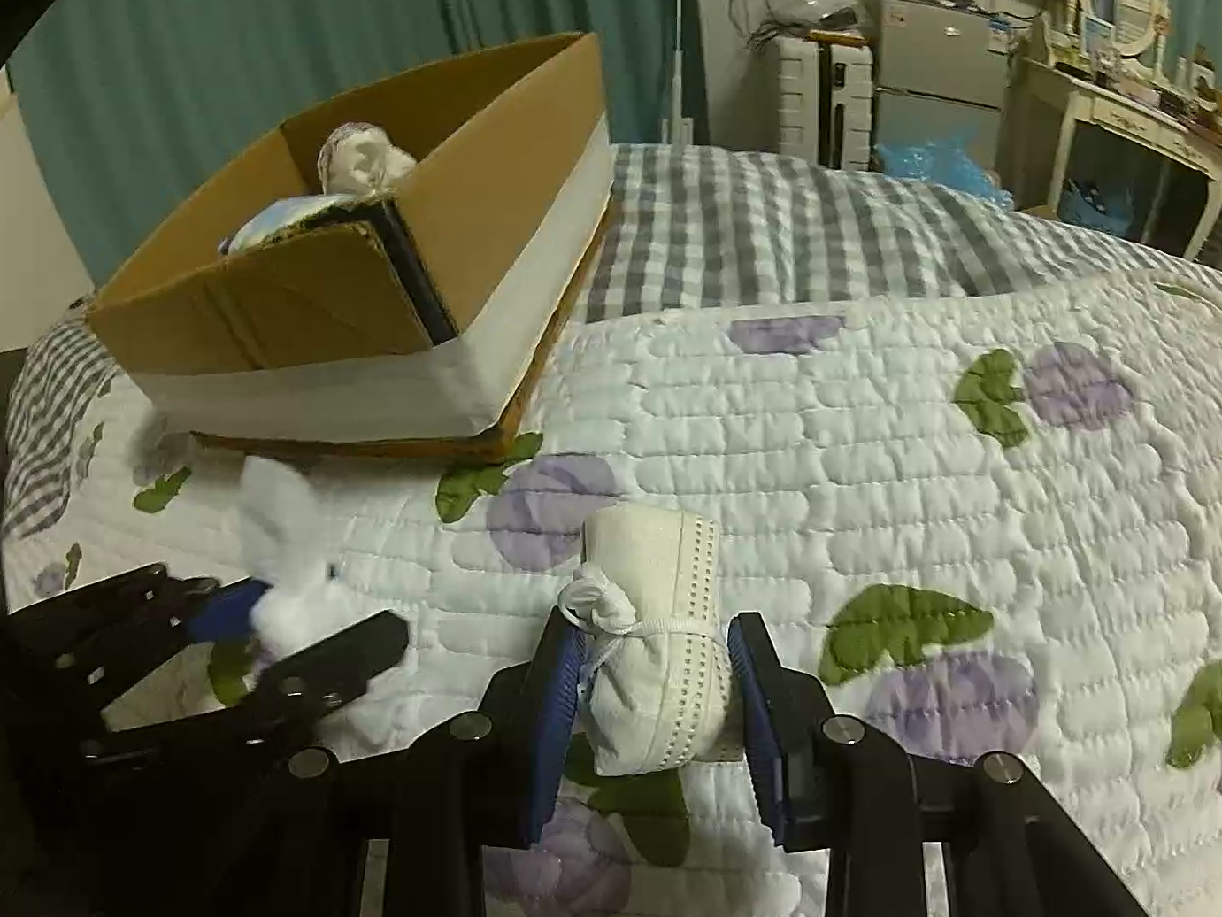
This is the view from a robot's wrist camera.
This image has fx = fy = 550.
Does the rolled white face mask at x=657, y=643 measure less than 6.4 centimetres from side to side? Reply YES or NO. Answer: YES
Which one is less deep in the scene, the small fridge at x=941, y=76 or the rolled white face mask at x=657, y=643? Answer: rolled white face mask
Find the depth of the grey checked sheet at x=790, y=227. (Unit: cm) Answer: 25.2
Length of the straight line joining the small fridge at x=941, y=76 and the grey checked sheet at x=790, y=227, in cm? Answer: 141.5
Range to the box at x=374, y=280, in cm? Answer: 11.9
